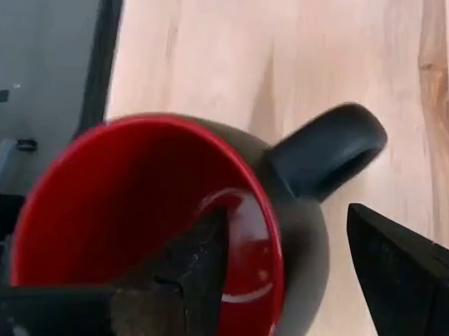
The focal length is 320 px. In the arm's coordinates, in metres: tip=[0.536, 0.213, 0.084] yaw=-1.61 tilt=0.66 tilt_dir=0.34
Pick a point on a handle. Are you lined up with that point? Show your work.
Handle: at (328, 151)
Where the gripper would land if it went straight down: (293, 219)
Error right in the picture ≈ 0.013 m
Error up in the picture ≈ 0.021 m
Picture right, in the arm's axes = (cos(yaw), sin(yaw)) = (cos(-1.61), sin(-1.61)) = (-0.039, -0.999)
Picture up, in the arm's axes = (-sin(yaw), cos(yaw)) = (0.999, -0.039)
Move = error right × picture right + error up × picture up = 0.013 × (-0.039, -0.999) + 0.021 × (0.999, -0.039) = (0.020, -0.014) m
Target = tip + move = (0.536, 0.213) + (0.020, -0.014) = (0.556, 0.199) m
Distance to move = √(0.020² + (-0.014)²) = 0.024 m
Lined up (within 0.02 m)? 0.024 ≥ 0.02, so no
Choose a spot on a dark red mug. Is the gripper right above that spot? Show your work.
Dark red mug: at (159, 167)
Where the gripper would land if it went straight down: (293, 219)
Error right in the picture ≈ -0.058 m
Error up in the picture ≈ 0.024 m
Picture right, in the arm's axes = (cos(yaw), sin(yaw)) = (cos(-1.61), sin(-1.61)) = (-0.039, -0.999)
Picture up, in the arm's axes = (-sin(yaw), cos(yaw)) = (0.999, -0.039)
Move = error right × picture right + error up × picture up = -0.058 × (-0.039, -0.999) + 0.024 × (0.999, -0.039) = (0.026, 0.057) m
Target = tip + move = (0.536, 0.213) + (0.026, 0.057) = (0.562, 0.270) m
Distance to move = √(0.026² + 0.057²) = 0.063 m
Lined up (within 0.02 m)? 0.063 ≥ 0.02, so no
